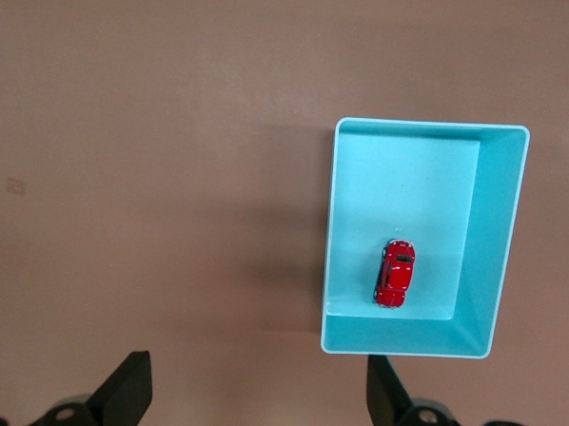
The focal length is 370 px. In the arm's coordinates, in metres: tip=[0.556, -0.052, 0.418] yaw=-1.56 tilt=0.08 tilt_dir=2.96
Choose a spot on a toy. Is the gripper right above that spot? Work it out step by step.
Toy: pixel (396, 273)
Going straight down, the gripper lands at: (281, 216)
Offset right in the picture ≈ 0.173 m
Offset up in the picture ≈ -0.082 m
Picture right, in the arm's axes = (cos(yaw), sin(yaw)) = (cos(-1.56), sin(-1.56)) = (0.011, -1.000)
Picture up, in the arm's axes = (-sin(yaw), cos(yaw)) = (1.000, 0.011)
Move = offset right × picture right + offset up × picture up = 0.173 × (0.011, -1.000) + (-0.082) × (1.000, 0.011) = (-0.080, -0.174) m
Goal = tip + move = (0.556, -0.052) + (-0.080, -0.174) = (0.476, -0.226) m
Length of the move = √((-0.080)² + (-0.174)²) = 0.192 m
Lined up (within 0.02 m)? 0.192 ≥ 0.02, so no
